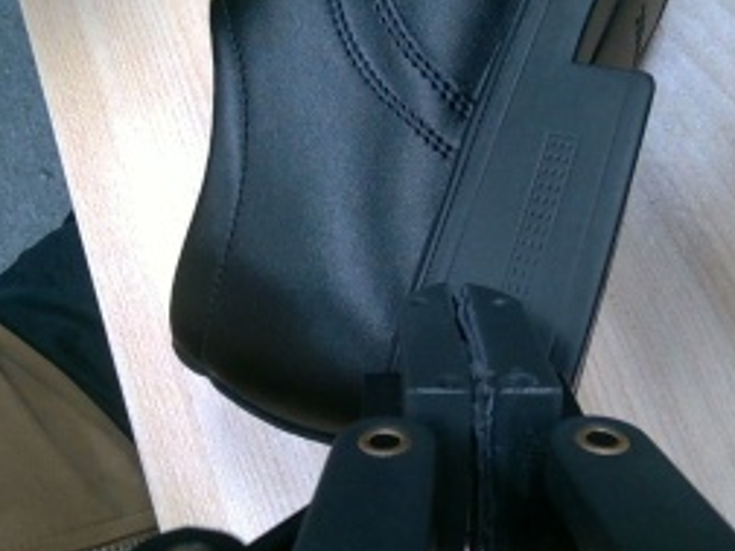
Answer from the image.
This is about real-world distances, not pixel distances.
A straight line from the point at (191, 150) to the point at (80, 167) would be 4.8 cm long.
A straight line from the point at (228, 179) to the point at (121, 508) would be 14.5 cm long.
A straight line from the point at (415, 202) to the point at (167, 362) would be 12.4 cm long.
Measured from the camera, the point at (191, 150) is 23.2 cm away.
